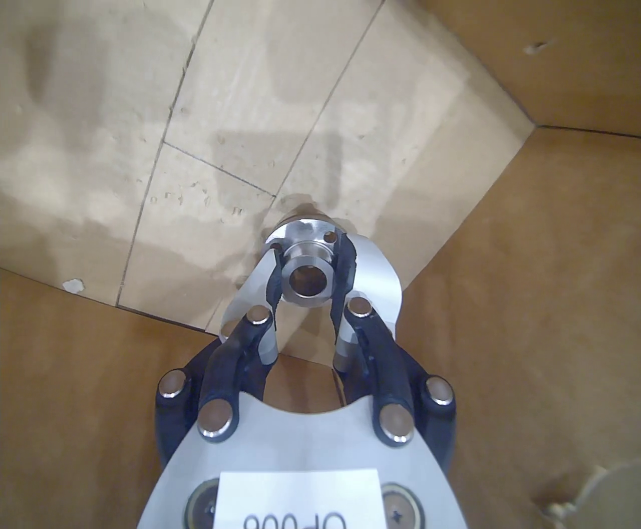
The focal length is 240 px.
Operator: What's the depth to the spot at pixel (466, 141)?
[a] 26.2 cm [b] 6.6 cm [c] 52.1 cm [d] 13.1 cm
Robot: d
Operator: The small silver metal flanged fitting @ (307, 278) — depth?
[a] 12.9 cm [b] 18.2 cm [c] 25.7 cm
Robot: a
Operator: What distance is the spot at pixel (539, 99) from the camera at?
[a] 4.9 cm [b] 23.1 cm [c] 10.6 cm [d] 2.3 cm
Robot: c
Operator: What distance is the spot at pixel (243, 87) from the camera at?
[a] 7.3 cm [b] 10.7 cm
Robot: b
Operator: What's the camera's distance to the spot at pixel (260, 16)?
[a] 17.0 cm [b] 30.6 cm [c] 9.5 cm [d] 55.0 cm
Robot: c
